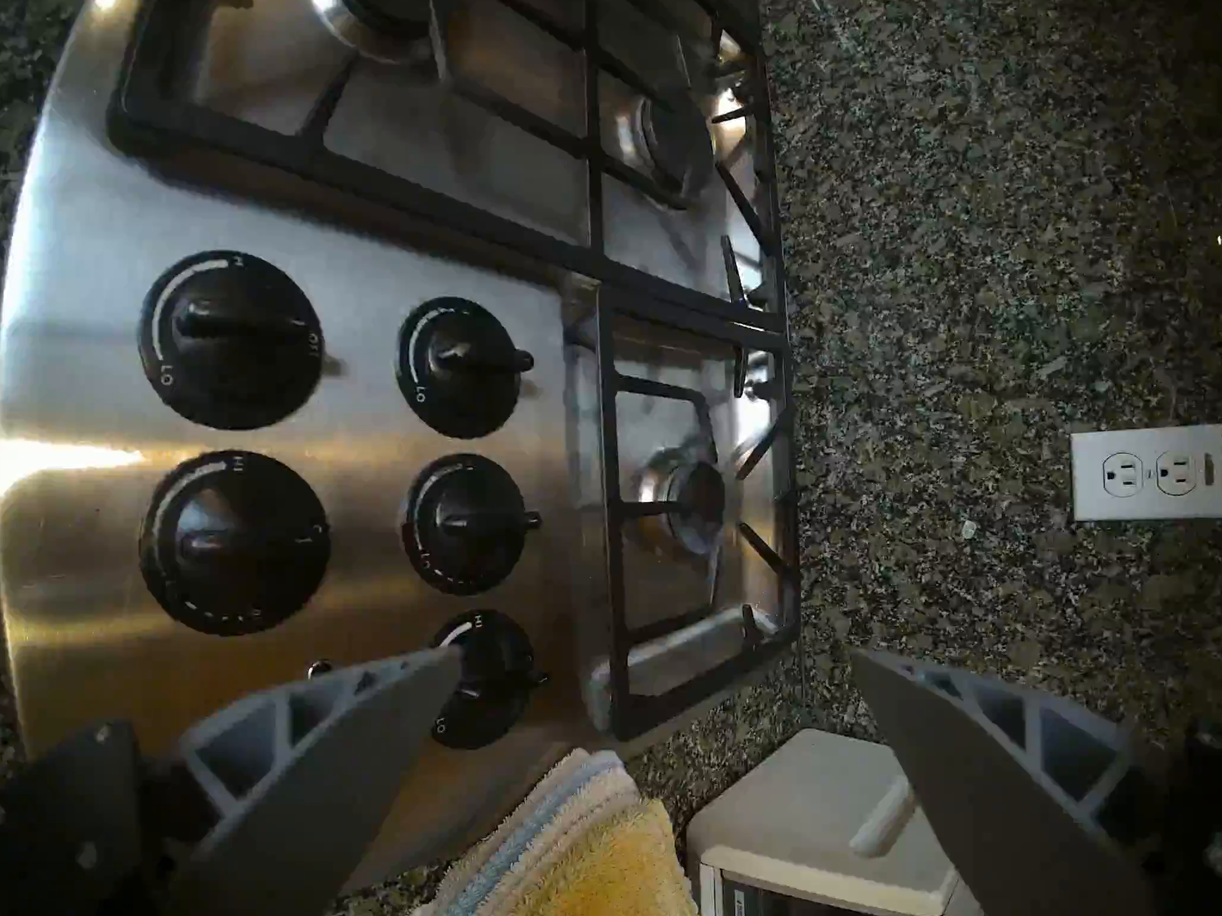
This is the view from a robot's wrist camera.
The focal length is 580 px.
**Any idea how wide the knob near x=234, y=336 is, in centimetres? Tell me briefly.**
Something like 6.8 cm.

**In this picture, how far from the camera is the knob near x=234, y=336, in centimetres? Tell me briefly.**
Roughly 19.5 cm from the viewpoint.

